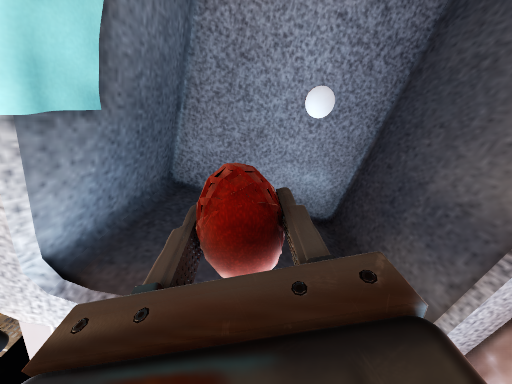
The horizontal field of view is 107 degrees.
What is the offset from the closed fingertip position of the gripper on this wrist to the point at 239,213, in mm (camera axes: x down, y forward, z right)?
(-1, -56, 3)

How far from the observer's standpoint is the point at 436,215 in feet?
0.748

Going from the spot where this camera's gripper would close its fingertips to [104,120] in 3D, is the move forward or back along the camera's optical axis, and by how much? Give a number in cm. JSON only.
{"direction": "forward", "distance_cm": 3.0}

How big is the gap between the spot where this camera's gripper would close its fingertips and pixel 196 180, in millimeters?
243

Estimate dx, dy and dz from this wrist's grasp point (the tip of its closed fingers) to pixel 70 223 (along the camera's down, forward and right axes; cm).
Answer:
(1.8, 2.8, -16.6)

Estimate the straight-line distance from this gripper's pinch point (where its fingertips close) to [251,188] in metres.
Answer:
0.051

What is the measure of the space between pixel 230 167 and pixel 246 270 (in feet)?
0.203

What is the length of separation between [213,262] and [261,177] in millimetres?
58

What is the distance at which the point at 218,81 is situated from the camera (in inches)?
11.96

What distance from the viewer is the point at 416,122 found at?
27.7 cm

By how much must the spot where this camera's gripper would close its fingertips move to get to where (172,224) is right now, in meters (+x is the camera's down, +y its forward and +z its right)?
(0.036, 0.124, -0.110)

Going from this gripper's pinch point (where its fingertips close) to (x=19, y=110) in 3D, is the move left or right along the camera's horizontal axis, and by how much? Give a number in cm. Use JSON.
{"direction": "left", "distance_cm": 12.9}

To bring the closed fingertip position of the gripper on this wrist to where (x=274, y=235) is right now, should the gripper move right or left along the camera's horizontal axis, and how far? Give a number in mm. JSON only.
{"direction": "right", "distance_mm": 22}

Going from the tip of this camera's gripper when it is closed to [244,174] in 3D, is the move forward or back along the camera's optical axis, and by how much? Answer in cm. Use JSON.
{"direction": "back", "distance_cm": 4.3}

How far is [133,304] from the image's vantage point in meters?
0.064

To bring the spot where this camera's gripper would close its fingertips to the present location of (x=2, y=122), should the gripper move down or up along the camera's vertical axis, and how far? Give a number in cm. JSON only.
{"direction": "up", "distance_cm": 5.4}

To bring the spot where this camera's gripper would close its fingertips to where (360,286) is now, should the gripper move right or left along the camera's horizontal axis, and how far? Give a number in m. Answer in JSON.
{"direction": "right", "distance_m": 0.041}

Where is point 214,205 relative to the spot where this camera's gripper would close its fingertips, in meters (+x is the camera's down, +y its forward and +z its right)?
(-0.004, -0.052, -0.011)

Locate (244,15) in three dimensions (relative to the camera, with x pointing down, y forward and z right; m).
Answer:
(-0.252, 0.271, -0.016)

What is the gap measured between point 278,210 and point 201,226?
0.046 m
